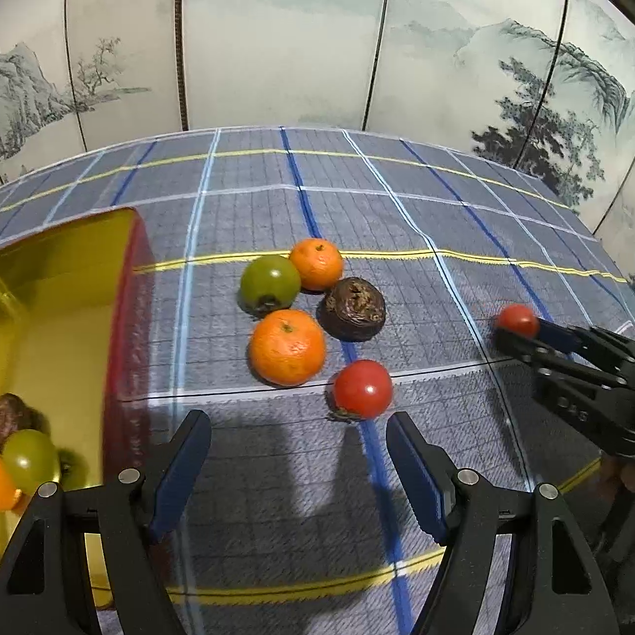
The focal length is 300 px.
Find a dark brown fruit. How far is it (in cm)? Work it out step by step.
Location: (355, 309)
Edge pixels: (330, 335), (377, 288)
Size in the image = sqrt((377 - 330)^2 + (335 - 288)^2) = 66 px
Real size: about 4.1 cm
Depth = focal length * real size / size in the image = 300 * 4.1 / 66 = 18.6 cm
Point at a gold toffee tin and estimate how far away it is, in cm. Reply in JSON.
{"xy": [49, 306], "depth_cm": 18.2}
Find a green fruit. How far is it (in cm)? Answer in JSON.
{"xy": [270, 284], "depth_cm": 17.1}
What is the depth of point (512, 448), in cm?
14.7
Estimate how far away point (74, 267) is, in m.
0.200
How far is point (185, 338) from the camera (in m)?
0.178
